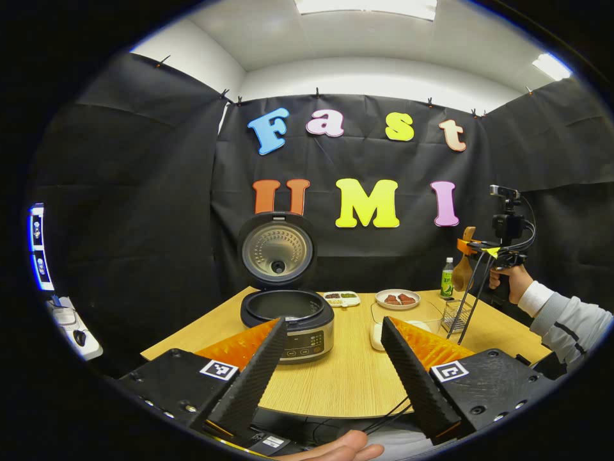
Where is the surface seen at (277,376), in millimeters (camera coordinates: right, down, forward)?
(-88, 368, 345)

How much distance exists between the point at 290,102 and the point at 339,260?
118.5cm

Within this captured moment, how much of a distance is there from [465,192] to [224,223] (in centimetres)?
145.0

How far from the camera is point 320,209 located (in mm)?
1096

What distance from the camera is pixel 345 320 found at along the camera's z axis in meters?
0.643

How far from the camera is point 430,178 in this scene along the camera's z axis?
0.986 m

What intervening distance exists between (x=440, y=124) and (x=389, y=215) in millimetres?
827

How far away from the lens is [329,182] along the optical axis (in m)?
1.096

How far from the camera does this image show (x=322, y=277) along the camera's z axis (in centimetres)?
107.0

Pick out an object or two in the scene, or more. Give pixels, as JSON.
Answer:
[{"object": "wire chopstick holder", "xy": [454, 315]}, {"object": "rice cooker", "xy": [287, 317]}]

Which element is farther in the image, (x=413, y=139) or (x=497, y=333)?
(x=413, y=139)

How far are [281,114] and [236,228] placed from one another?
0.848 meters

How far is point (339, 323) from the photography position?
62.7 cm

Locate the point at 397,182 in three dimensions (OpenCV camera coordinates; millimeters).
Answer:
(499, -314, 1034)

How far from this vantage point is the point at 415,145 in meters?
1.005

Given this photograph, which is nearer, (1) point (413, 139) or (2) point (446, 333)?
(2) point (446, 333)

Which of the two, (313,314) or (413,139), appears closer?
(313,314)

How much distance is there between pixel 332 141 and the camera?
108.7cm
